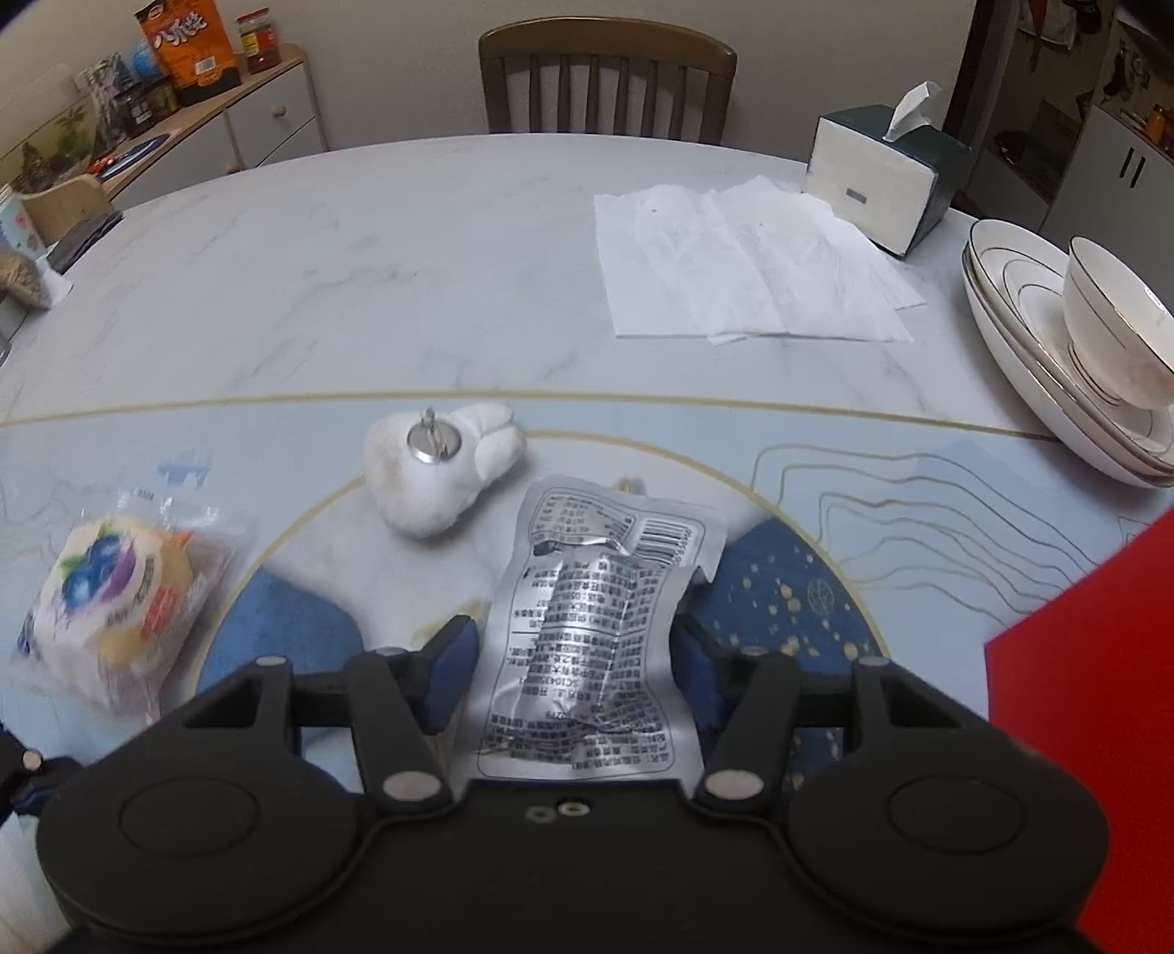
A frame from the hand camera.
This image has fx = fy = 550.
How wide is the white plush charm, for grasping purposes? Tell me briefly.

3.6 centimetres, roughly.

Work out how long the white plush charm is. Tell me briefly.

Roughly 5.5 centimetres.

